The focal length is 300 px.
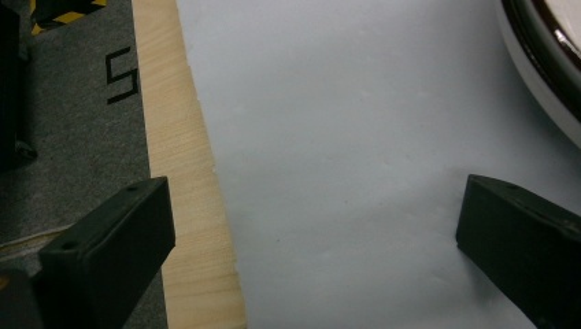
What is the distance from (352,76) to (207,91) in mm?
61

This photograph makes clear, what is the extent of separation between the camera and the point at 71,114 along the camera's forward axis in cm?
100.4

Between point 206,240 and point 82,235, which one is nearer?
point 82,235

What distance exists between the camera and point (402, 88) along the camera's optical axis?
110 mm

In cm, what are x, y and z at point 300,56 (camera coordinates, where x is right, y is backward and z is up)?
(0.5, -12.3, 4.4)

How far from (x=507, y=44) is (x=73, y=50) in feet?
4.497

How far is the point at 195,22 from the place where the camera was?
14.0cm

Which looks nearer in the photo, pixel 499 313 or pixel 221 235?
pixel 499 313

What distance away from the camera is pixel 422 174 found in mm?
101

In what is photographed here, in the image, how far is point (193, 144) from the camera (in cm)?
14.4

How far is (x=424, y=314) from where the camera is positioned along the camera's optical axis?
9.0cm

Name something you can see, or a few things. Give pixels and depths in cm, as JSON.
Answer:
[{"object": "pale blue cloth", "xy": [355, 137], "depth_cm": 10.9}, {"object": "large plate", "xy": [546, 52], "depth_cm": 6.6}]

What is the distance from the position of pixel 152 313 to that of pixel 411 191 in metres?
0.784

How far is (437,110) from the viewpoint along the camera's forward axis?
0.105 m

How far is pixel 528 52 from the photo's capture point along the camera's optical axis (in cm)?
7.1

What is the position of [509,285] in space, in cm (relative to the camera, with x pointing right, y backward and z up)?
(5.2, -6.9, -2.8)

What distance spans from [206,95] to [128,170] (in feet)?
2.917

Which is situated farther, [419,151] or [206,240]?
[206,240]
